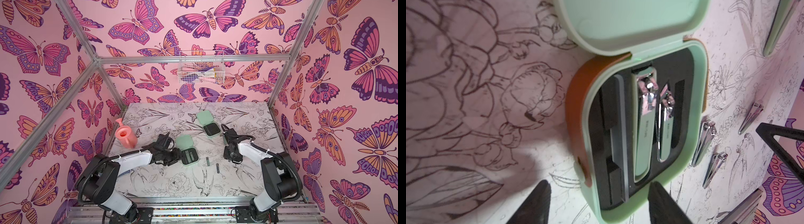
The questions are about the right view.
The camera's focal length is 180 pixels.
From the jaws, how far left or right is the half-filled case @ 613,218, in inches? right by 0.4
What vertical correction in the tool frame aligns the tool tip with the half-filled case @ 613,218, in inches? down by 1.6
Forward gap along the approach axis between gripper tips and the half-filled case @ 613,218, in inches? 0.4
